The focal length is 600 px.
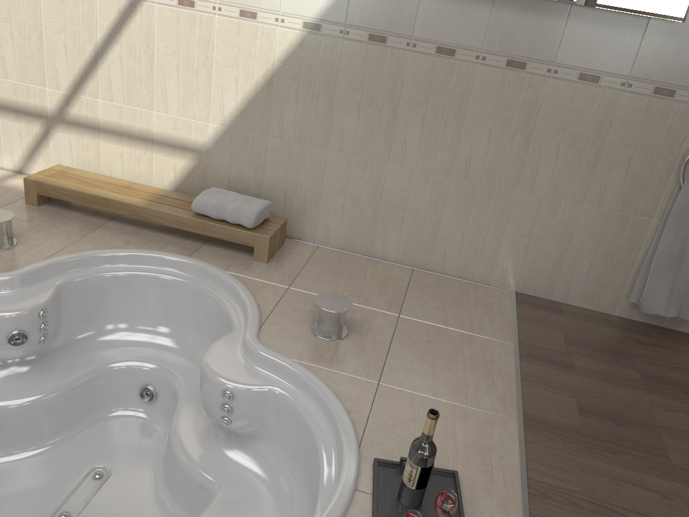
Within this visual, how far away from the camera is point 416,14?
2.54 meters

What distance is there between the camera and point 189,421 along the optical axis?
2357mm

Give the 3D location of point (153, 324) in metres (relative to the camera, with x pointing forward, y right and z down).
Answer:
(2.76, -0.88, 0.30)

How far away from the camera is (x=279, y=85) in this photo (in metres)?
2.80

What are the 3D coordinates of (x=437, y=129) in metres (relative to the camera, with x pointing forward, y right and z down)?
(2.72, 0.42, -0.59)

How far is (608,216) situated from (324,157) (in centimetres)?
134

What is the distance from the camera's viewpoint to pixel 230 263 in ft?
9.02

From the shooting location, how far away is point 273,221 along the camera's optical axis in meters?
2.91

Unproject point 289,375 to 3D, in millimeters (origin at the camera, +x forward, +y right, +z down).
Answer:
(2097, -193, 413)

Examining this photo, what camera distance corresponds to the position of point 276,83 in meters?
2.80

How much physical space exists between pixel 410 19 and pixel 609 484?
1938 millimetres

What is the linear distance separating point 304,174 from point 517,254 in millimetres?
1104

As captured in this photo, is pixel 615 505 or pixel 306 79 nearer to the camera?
pixel 615 505

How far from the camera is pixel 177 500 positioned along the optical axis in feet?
7.36

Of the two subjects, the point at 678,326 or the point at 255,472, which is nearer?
the point at 255,472

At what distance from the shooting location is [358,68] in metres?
2.69

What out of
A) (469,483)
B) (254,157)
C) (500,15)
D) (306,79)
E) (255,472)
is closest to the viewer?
(469,483)

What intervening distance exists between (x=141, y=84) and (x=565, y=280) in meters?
2.28

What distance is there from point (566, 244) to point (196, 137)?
6.17 feet

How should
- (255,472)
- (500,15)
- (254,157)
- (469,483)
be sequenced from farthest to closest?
(254,157) > (500,15) > (255,472) > (469,483)

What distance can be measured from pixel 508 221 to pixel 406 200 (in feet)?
1.61

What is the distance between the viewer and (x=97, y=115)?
308 centimetres

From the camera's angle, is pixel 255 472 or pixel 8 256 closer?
pixel 255 472
